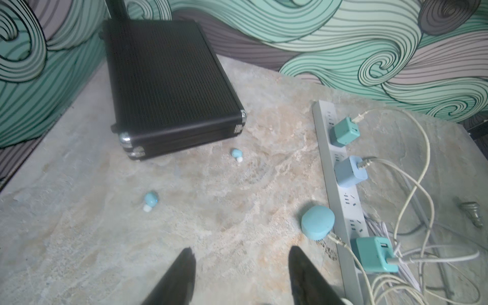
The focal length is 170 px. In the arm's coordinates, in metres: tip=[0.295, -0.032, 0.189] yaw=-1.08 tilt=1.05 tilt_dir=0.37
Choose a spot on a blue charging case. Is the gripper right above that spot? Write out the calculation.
Blue charging case: pixel (318, 222)
Where the gripper would land: (213, 264)
Offset right in the image ≈ 0.163 m
Offset up in the image ≈ 0.056 m
Image right, in the arm's axes = (cos(yaw), sin(yaw)) = (cos(-1.08), sin(-1.08)) = (0.471, -0.882)
Image up, in the arm's axes = (-sin(yaw), cos(yaw)) = (0.882, 0.471)
Move = offset right × image right + offset up × image up = 0.163 × (0.471, -0.882) + 0.056 × (0.882, 0.471) = (0.126, -0.117) m
Goal = tip + move = (0.295, -0.032) + (0.126, -0.117) = (0.421, -0.149) m
Length of the move = √(0.126² + (-0.117)²) = 0.172 m
Lined up (within 0.02 m)? 0.172 ≥ 0.02, so no
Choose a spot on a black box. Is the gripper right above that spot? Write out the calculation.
Black box: pixel (163, 79)
Where the gripper would land: (213, 264)
Offset right in the image ≈ -0.122 m
Offset up in the image ≈ 0.275 m
Image right, in the arm's axes = (cos(yaw), sin(yaw)) = (cos(-1.08), sin(-1.08)) = (0.471, -0.882)
Image up, in the arm's axes = (-sin(yaw), cos(yaw)) = (0.882, 0.471)
Move = offset right × image right + offset up × image up = -0.122 × (0.471, -0.882) + 0.275 × (0.882, 0.471) = (0.185, 0.237) m
Goal = tip + move = (0.295, -0.032) + (0.185, 0.237) = (0.480, 0.205) m
Length of the move = √(0.185² + 0.237²) = 0.301 m
Lined up (within 0.02 m)? 0.301 ≥ 0.02, so no
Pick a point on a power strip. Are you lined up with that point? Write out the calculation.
Power strip: pixel (346, 201)
Where the gripper would land: (213, 264)
Offset right in the image ≈ 0.230 m
Offset up in the image ≈ 0.094 m
Image right, in the arm's axes = (cos(yaw), sin(yaw)) = (cos(-1.08), sin(-1.08)) = (0.471, -0.882)
Image up, in the arm's axes = (-sin(yaw), cos(yaw)) = (0.882, 0.471)
Move = offset right × image right + offset up × image up = 0.230 × (0.471, -0.882) + 0.094 × (0.882, 0.471) = (0.191, -0.159) m
Goal = tip + move = (0.295, -0.032) + (0.191, -0.159) = (0.486, -0.191) m
Length of the move = √(0.191² + (-0.159)²) = 0.249 m
Lined up (within 0.02 m)? 0.249 ≥ 0.02, so no
